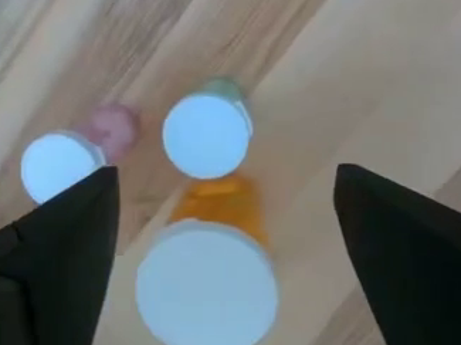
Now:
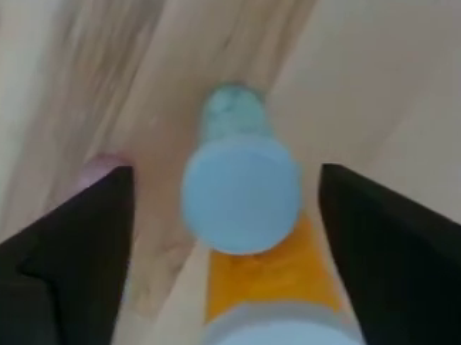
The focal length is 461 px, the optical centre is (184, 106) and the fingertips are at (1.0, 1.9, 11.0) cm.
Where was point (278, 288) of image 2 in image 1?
[220, 214]
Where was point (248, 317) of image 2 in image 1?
[193, 227]
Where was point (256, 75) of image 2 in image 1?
[244, 76]
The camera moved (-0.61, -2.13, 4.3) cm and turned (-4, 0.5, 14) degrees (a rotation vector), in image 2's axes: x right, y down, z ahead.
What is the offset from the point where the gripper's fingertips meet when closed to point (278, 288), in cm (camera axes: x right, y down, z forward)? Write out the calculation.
Match in image 1: (220, 214)
Lens distortion: small
With the camera's turn undone = (220, 214) rotated by (4, -0.5, -14) degrees = (236, 170)
Shift in y = 170 - 288 = -118 px
Pixels from centre = 170 - 106 = 64 px
Depth = (focal length * move down - pixels from centre * move ahead) / shift = (461 * (-2.13) - 64 * 4.3) / (-118) = (-981.93 - 275.2) / (-118) = -1257.13 / (-118) = 10.7 cm
Right of the camera = (x - centre x) * depth / focal length = (278 - 184) * 10.7 / 461 = 2.2 cm
Down from the camera = (y - centre y) * depth / focal length = (288 - 106) * 10.7 / 461 = 4.2 cm
From the fingertips = (right, down, depth) - fingertips = (2.2, 4.2, 10.7) - (1.0, 1.9, 11.0) = (1.2, 2.3, -0.3) cm
If I closed now, would that point be between the fingertips? no
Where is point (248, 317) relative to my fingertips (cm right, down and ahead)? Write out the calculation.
Match in image 1: (193, 227)
Lens distortion: small
With the camera's turn undone = (193, 227) rotated by (4, -0.5, -14) degrees = (214, 188)
Shift in y = 188 - 317 = -129 px
Pixels from centre = 188 - 106 = 82 px
Depth = (focal length * move down - pixels from centre * move ahead) / shift = (461 * (-2.13) - 82 * 4.3) / (-129) = (-981.93 - 352.6) / (-129) = -1334.53 / (-129) = 10.3 cm
Right of the camera = (x - centre x) * depth / focal length = (248 - 184) * 10.3 / 461 = 1.4 cm
Down from the camera = (y - centre y) * depth / focal length = (317 - 106) * 10.3 / 461 = 4.7 cm
From the fingertips = (right, down, depth) - fingertips = (1.4, 4.7, 10.3) - (1.0, 1.9, 11.0) = (0.4, 2.8, -0.7) cm
If I closed now, would that point be between the fingertips? no
